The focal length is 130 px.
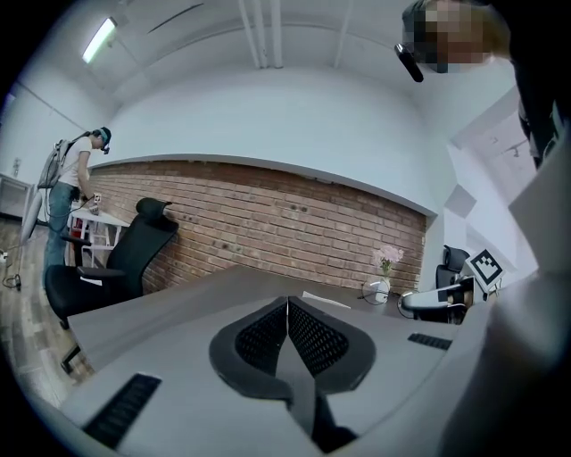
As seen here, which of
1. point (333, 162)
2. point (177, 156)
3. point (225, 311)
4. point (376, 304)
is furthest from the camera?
point (177, 156)

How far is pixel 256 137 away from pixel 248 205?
48.3cm

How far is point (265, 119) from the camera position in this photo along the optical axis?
2.766 feet

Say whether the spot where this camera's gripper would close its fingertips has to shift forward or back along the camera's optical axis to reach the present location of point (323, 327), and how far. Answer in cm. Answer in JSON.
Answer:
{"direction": "back", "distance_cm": 4.3}

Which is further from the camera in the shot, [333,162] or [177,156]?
[177,156]

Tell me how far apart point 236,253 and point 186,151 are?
0.901 m

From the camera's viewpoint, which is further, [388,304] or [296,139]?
[296,139]

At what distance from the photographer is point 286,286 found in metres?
0.626

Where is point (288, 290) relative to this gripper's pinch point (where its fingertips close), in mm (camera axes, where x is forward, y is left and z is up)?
(456, -6, -222)

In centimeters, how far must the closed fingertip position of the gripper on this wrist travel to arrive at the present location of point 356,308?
54.3

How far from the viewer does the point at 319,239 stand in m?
0.860

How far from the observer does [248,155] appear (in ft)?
2.633

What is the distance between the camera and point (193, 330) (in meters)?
0.188

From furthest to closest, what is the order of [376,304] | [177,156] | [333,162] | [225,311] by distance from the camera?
[177,156]
[333,162]
[376,304]
[225,311]

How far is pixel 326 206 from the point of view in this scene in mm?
889

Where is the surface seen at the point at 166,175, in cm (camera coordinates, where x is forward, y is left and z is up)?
(95.6, 110.1, 49.5)

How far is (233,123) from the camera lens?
2.783 feet

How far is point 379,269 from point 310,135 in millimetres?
1059

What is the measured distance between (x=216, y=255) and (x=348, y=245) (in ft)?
2.950

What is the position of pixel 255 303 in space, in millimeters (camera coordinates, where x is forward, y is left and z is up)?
(377, 92, -232)

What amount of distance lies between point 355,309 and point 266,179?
0.918 metres

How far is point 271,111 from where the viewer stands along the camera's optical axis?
0.854 metres

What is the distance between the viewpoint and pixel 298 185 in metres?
0.911

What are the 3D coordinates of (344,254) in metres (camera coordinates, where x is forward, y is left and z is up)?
(0.844, -0.395, -0.174)

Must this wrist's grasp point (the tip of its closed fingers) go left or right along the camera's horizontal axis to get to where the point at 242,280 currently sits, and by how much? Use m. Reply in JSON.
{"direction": "left", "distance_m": 0.196}

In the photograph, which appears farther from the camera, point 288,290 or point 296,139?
point 296,139

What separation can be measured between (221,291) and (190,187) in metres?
0.939
